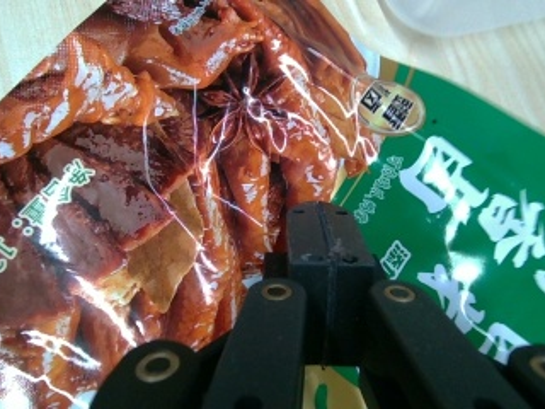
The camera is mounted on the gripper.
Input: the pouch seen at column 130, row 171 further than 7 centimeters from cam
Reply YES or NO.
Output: YES
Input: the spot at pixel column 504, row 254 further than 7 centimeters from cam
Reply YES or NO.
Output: YES
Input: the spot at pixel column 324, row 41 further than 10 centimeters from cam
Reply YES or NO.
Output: YES
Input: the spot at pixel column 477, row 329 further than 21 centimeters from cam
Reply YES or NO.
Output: NO
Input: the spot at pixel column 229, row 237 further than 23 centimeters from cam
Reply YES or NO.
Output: NO
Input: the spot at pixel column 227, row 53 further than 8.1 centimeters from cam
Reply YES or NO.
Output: YES
